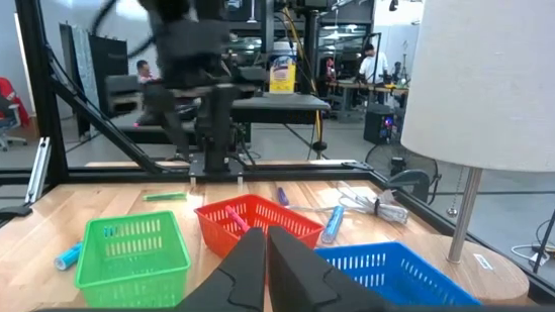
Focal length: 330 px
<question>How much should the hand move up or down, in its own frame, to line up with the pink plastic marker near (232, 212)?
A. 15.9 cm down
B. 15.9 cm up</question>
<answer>A</answer>
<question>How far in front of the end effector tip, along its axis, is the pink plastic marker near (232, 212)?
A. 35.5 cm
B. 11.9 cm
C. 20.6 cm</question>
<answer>A</answer>
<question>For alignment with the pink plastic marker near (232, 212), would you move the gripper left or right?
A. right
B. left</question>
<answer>B</answer>
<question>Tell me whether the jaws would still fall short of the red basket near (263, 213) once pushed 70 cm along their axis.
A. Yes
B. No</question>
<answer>B</answer>
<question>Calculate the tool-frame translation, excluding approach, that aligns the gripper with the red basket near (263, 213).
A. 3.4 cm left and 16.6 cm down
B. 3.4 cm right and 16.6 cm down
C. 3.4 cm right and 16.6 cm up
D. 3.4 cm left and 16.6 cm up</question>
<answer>B</answer>
